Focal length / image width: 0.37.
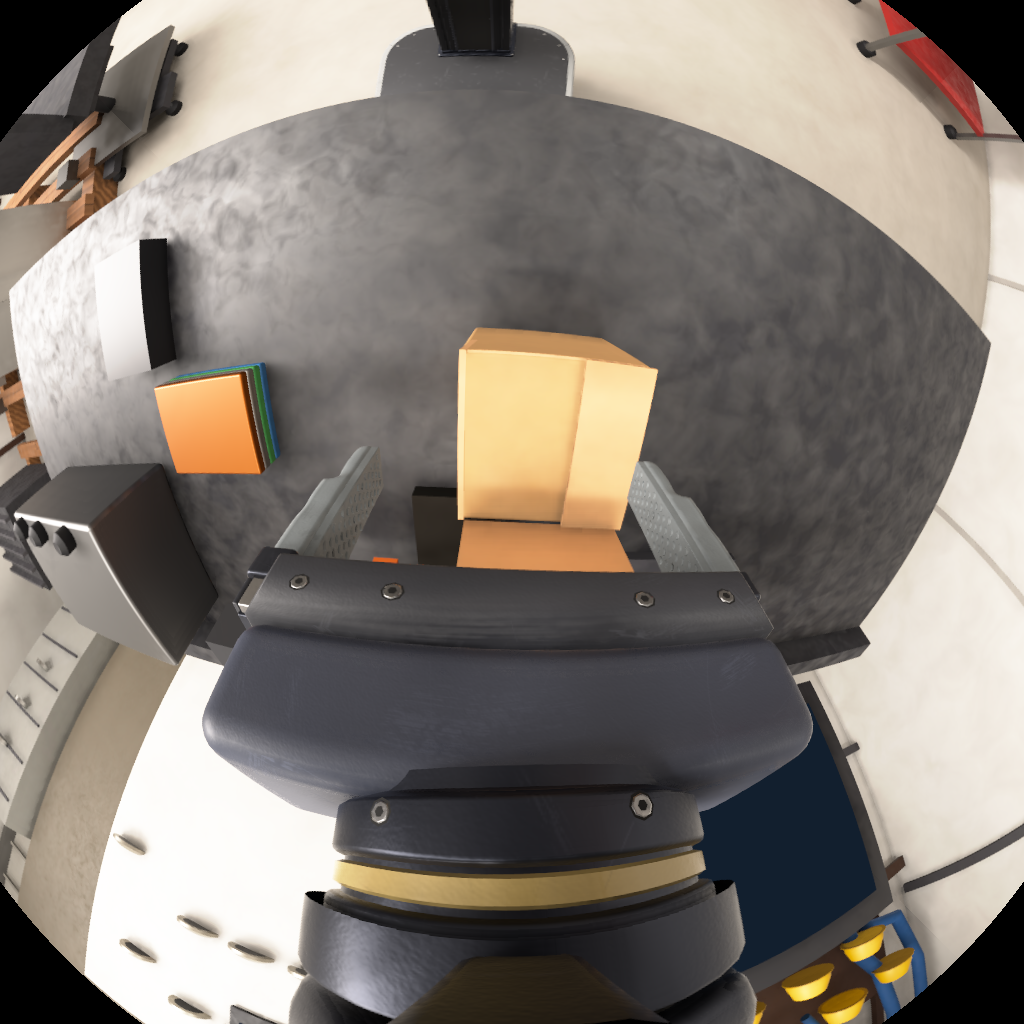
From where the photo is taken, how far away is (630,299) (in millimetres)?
299

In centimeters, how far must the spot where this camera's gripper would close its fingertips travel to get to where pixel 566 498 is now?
10.4

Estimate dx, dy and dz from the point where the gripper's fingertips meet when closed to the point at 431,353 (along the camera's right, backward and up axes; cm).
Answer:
(-7.3, -16.4, 13.0)

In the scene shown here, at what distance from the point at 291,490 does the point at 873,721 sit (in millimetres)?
3548

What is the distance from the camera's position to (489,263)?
282mm

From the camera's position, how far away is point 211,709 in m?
0.04

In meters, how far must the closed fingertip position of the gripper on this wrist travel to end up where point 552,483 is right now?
0.10

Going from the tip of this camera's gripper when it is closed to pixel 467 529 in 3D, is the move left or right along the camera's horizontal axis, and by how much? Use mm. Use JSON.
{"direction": "left", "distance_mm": 29}

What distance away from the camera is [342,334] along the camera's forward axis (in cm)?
31.0

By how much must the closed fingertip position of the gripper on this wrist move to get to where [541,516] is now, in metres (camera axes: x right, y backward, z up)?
(0.023, -0.110, -0.020)

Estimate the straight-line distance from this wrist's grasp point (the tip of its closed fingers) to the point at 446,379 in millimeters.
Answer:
217

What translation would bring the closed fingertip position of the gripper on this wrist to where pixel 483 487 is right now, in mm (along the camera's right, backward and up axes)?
(-18, -95, -1)

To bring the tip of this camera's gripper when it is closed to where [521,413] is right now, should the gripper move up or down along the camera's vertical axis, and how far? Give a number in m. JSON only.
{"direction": "up", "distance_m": 0.044}

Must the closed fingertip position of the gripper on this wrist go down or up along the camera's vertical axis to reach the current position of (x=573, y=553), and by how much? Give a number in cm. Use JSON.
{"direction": "down", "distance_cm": 4.4}

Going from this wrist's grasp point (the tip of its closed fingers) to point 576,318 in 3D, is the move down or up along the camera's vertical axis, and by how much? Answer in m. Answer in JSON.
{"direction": "up", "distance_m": 0.158}

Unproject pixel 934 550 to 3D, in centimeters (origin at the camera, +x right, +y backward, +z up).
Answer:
(275.7, -135.9, -25.1)

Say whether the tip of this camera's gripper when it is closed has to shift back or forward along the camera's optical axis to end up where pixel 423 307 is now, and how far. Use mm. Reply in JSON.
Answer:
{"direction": "forward", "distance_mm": 139}

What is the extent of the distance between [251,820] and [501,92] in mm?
1683

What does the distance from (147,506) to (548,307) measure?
54.6 cm

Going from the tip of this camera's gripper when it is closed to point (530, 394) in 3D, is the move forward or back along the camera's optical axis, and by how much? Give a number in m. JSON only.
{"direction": "forward", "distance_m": 0.060}
